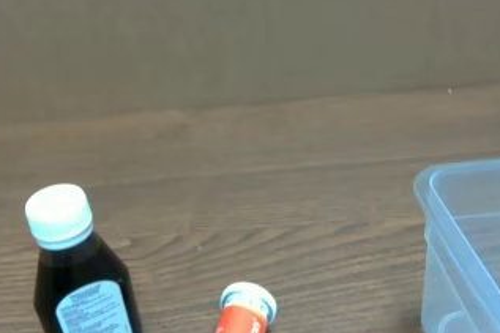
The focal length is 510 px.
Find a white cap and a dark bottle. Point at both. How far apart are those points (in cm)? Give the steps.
White cap: pixel (60, 217), depth ≈ 25.1 cm
Dark bottle: pixel (84, 297), depth ≈ 26.7 cm
Difference in the image plane ≈ 4.4 cm
Depth difference = 26.7 − 25.1 = 1.6 cm
Distance = √(difference in the image plane² + depth difference²) = √(4.4² + 1.6²) = 4.7 cm
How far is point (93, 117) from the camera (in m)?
0.618
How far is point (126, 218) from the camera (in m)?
0.430
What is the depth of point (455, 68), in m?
0.597
